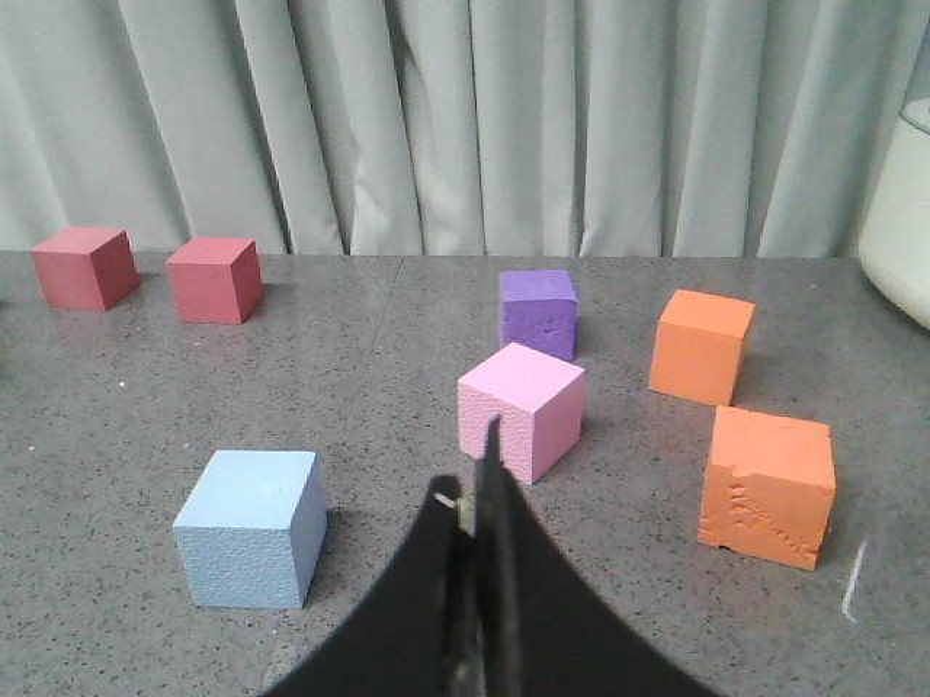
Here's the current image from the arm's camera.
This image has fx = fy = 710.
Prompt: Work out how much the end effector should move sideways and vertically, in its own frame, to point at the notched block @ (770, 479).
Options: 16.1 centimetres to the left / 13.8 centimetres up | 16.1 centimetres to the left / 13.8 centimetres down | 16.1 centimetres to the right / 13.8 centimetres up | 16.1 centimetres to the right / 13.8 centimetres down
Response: 16.1 centimetres to the right / 13.8 centimetres down

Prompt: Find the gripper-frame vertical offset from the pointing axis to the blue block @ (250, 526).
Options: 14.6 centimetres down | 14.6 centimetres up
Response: 14.6 centimetres down

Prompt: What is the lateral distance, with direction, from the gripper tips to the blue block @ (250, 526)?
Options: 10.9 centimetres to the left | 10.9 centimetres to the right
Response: 10.9 centimetres to the left

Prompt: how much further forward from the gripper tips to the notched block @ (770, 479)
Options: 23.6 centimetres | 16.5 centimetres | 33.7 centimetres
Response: 23.6 centimetres

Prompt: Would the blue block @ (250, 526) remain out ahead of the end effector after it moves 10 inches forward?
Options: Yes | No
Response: No

